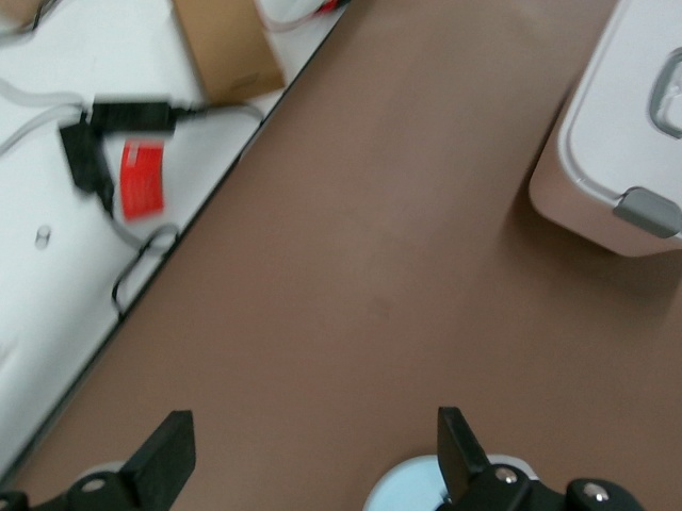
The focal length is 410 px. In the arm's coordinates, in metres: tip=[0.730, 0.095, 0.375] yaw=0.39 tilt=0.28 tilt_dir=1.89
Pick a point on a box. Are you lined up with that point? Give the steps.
Box: at (604, 181)
Spot straight below the gripper: (332, 361)
Error right in the picture ~ 0.296 m
Error up in the picture ~ 0.188 m
Picture right, in the arm's axes = (cos(yaw), sin(yaw)) = (cos(0.39), sin(0.39)) = (0.925, 0.380)
Picture up, in the arm's axes = (-sin(yaw), cos(yaw)) = (-0.380, 0.925)
Move = error right * picture right + error up * picture up = 0.296 * (0.925, 0.380) + 0.188 * (-0.380, 0.925) = (0.202, 0.286) m
Goal = tip + move = (0.730, 0.095) + (0.202, 0.286) = (0.932, 0.381) m
Distance to move = sqrt(0.202**2 + 0.286**2) = 0.350 m
Lined up (within 0.02 m)? 0.350 >= 0.02, so no
